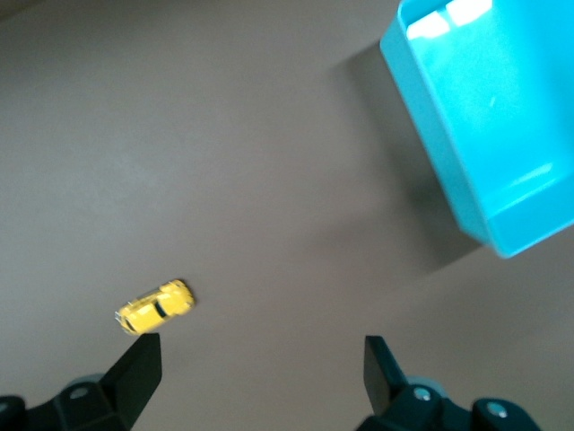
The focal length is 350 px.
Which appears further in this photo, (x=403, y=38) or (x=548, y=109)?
(x=548, y=109)

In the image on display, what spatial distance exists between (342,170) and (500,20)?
0.972 ft

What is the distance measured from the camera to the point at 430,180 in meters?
0.503

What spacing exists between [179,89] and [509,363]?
2.154 ft

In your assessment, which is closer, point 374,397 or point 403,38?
point 374,397

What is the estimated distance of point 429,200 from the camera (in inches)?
20.00

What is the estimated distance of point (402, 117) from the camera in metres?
0.486

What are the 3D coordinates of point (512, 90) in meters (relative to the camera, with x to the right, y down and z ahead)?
(0.317, -0.180, 0.488)

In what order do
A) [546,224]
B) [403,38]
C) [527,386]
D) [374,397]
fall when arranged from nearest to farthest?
1. [374,397]
2. [403,38]
3. [546,224]
4. [527,386]

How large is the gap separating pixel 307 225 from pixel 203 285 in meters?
0.177

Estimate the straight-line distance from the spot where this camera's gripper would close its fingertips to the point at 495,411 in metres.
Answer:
0.097

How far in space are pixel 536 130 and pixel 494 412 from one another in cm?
53.6

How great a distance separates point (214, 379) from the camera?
538mm

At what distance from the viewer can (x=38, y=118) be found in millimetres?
462

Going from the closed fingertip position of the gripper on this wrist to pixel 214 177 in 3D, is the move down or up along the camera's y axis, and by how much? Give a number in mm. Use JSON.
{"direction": "up", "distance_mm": 115}

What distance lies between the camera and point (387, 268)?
521 millimetres

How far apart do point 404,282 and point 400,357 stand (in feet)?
0.410

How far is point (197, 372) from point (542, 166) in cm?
60.5

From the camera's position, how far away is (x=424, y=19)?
46.6 cm

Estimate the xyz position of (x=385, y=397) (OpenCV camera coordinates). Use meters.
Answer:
(0.032, 0.061, 0.116)

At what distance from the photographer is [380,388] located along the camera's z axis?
0.120 meters

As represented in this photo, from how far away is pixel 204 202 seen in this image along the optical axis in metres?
0.492

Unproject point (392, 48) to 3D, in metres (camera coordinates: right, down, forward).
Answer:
(0.128, -0.209, 0.427)

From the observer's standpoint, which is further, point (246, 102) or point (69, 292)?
point (69, 292)

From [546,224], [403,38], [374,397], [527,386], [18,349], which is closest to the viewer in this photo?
[374,397]

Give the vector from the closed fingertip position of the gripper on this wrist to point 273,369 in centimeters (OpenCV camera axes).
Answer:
(-1.4, 17.8, 37.6)

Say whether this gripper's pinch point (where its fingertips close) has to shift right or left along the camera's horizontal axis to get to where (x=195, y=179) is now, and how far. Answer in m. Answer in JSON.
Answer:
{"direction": "left", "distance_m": 0.121}
